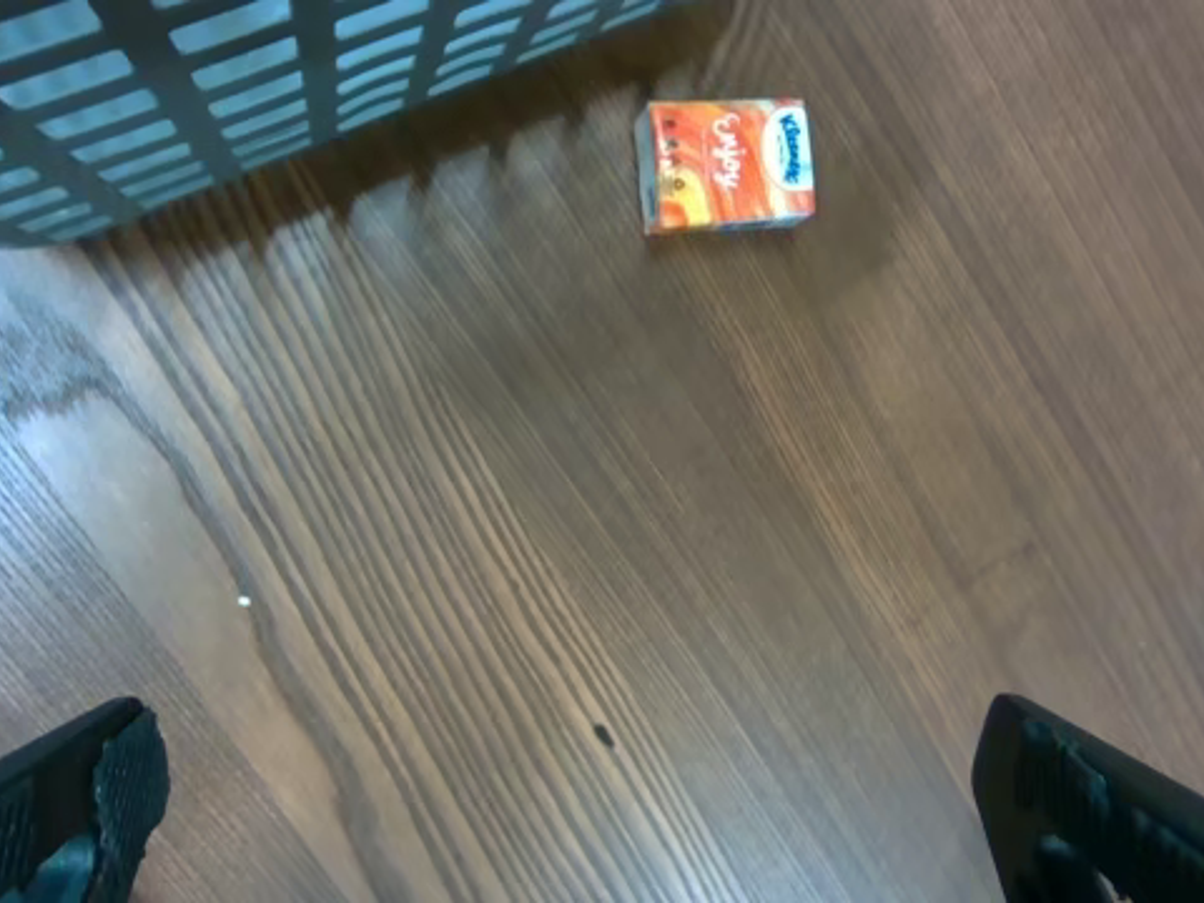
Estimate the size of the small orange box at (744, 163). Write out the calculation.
True size ≈ 7.6 cm
Edges: (641, 169), (811, 160)
Size in pixels = sqrt((811 - 641)^2 + (169 - 160)^2) = 170 px
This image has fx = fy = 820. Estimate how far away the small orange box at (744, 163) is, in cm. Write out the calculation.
Distance from the camera = focal length * true size / size in pixels = 820 * 7.6 / 170 = 36.7 cm
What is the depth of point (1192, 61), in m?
0.435
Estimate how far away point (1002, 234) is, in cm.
41.0
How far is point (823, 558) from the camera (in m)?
0.390
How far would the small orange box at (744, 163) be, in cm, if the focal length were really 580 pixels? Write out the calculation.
Distance from the camera = focal length * true size / size in pixels = 580 * 7.6 / 170 = 25.9 cm
